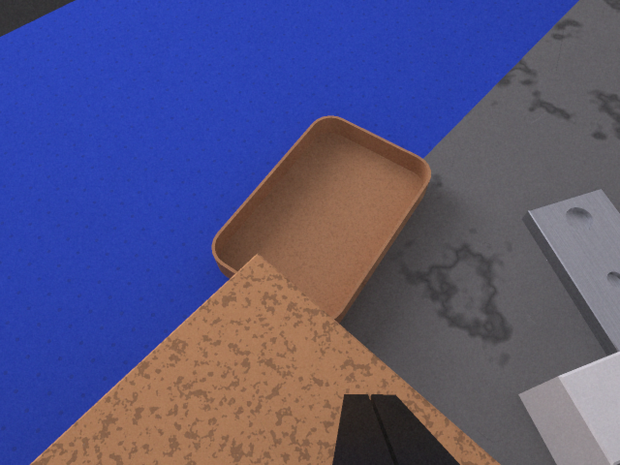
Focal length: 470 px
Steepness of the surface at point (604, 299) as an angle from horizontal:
0°
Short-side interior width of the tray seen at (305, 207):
7 centimeters
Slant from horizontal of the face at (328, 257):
0°
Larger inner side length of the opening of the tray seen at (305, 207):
11 centimeters
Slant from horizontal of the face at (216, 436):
0°
